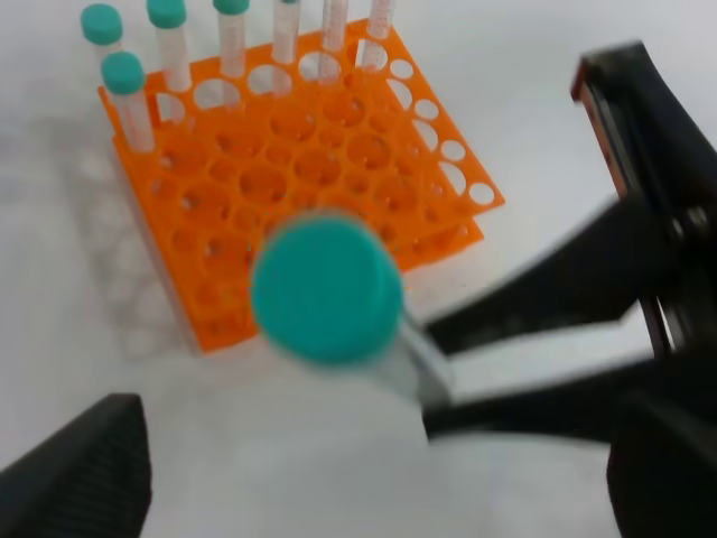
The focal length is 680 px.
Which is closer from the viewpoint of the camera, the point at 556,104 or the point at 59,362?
the point at 59,362

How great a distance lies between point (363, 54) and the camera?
18.36 inches

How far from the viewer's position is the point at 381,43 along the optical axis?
0.467 m

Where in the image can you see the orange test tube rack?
(326, 191)

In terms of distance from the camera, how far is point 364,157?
17.30 inches

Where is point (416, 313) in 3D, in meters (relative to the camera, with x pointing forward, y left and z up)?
(0.442, -0.036, -0.026)

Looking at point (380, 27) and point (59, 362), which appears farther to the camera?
point (380, 27)

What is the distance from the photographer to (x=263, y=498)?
0.373 metres

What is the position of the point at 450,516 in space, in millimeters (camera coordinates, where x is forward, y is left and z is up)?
(387, -51, -138)

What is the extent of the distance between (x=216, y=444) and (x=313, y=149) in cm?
18.7

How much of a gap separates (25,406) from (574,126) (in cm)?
42.5

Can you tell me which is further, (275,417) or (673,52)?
(673,52)

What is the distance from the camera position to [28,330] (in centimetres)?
39.1

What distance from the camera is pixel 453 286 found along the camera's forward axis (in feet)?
1.497

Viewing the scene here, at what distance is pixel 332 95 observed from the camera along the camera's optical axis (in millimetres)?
455

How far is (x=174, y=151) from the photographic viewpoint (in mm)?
408

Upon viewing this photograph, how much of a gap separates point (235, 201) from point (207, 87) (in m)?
0.094

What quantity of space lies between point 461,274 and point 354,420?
0.416 ft
